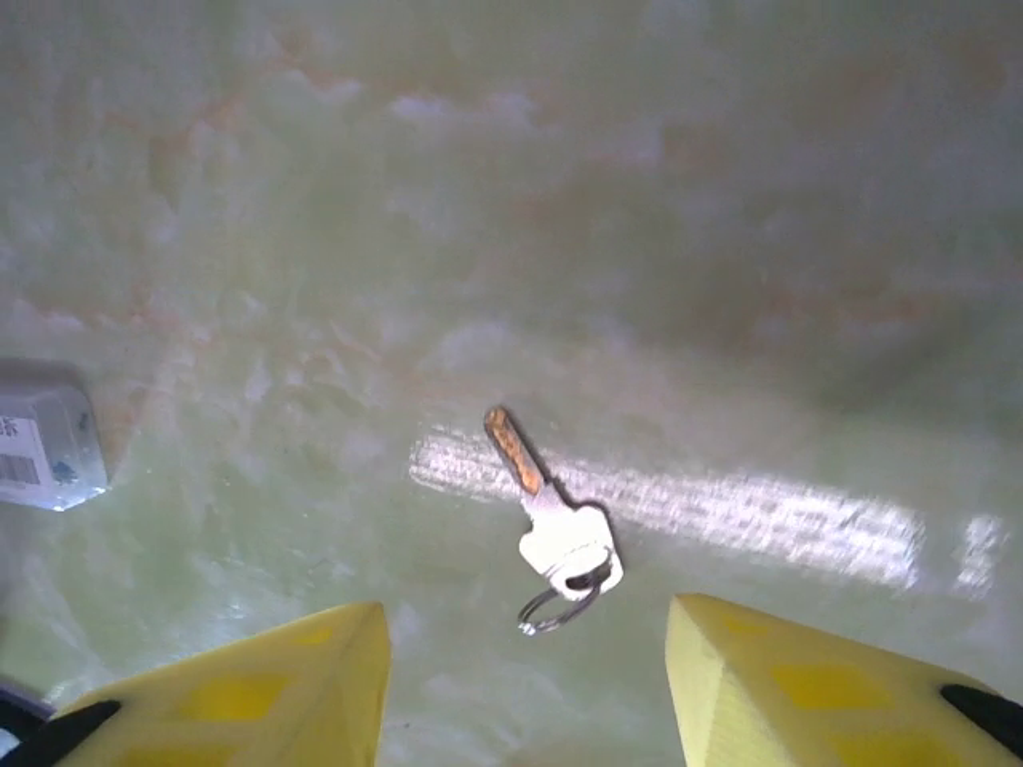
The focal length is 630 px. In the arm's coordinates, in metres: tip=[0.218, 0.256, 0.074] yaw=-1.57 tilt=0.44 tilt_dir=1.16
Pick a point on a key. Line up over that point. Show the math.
Key: at (569, 542)
Where the gripper would land: (629, 474)
Error right in the picture ≈ -0.015 m
Error up in the picture ≈ -0.020 m
Picture right, in the arm's axes = (cos(yaw), sin(yaw)) = (cos(-1.57), sin(-1.57)) = (0.001, -1.000)
Picture up, in the arm's axes = (-sin(yaw), cos(yaw)) = (1.000, 0.001)
Move = error right × picture right + error up × picture up = -0.015 × (0.001, -1.000) + (-0.020) × (1.000, 0.001) = (-0.020, 0.015) m
New position = tip + move = (0.218, 0.256) + (-0.020, 0.015) = (0.198, 0.271) m
Distance to move = √((-0.020)² + 0.015²) = 0.025 m
Lined up before the move (within 0.02 m)? 0.025 ≥ 0.02, so no
